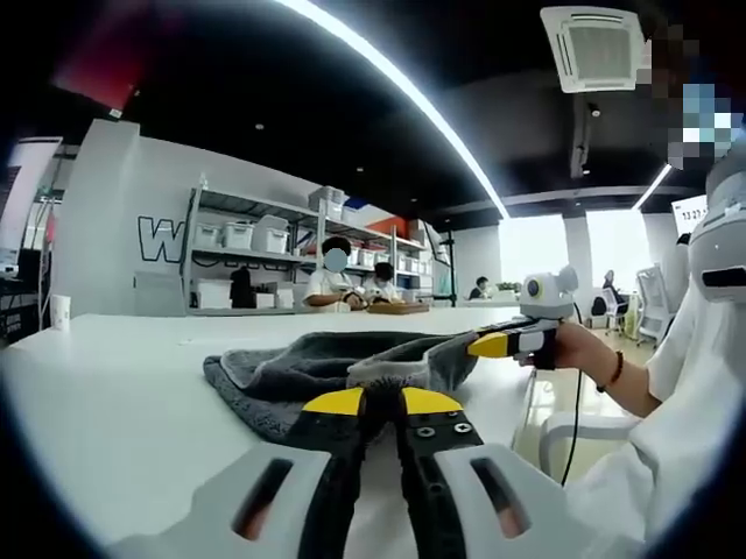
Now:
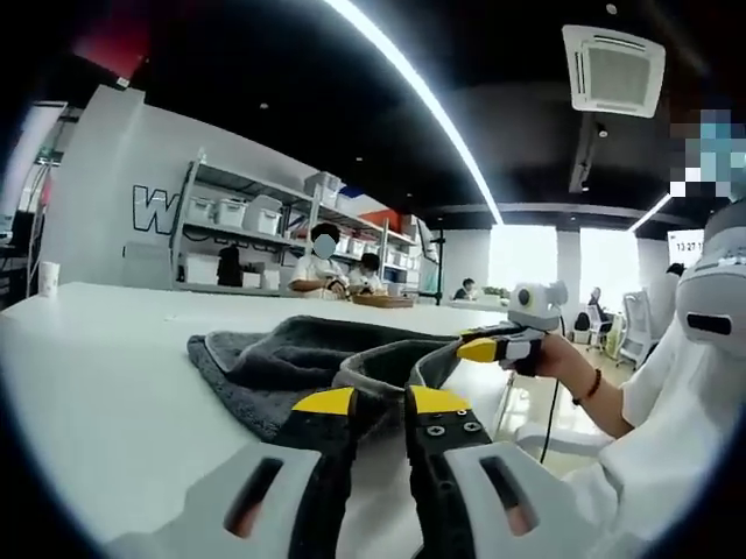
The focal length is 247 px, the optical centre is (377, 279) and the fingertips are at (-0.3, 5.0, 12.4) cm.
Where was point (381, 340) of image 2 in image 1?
[398, 343]
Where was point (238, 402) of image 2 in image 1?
[255, 413]
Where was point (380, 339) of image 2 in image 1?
[397, 342]
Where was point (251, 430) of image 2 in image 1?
[266, 438]
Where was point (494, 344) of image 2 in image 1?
[505, 337]
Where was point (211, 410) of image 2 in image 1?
[228, 426]
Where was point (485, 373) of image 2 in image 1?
[503, 369]
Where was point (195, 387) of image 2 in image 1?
[211, 405]
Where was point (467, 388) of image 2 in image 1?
[487, 385]
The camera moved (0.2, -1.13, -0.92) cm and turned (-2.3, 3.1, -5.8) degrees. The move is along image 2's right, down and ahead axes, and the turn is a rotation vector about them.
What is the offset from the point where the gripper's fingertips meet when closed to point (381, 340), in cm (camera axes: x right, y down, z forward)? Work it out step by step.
Match in image 1: (398, 343)
Lens distortion: small
Corrected for the turn = (398, 343) rotated by (2.3, -3.1, 5.8) degrees = (378, 333)
Shift in y = 333 - 340 = -7 px, too small to triangulate
Depth ~ 30.6 cm
Right of the camera ~ 0.6 cm
Down from the camera ~ 7.8 cm
Offset = (right, down, depth) - fingertips = (0.6, 7.8, 30.6) - (-0.3, 5.0, 12.4) = (0.9, 2.8, 18.2) cm
Between the fingers? no
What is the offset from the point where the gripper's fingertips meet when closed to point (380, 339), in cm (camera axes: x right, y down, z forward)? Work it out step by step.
Match in image 1: (397, 342)
Lens distortion: small
Corrected for the turn = (397, 342) rotated by (2.3, -3.1, 5.8) degrees = (378, 332)
Shift in y = 332 - 339 = -7 px, too small to triangulate
Depth ~ 30.7 cm
Right of the camera ~ 0.4 cm
Down from the camera ~ 7.7 cm
Offset = (right, down, depth) - fingertips = (0.4, 7.7, 30.7) - (-0.3, 5.0, 12.4) = (0.7, 2.7, 18.3) cm
Between the fingers? no
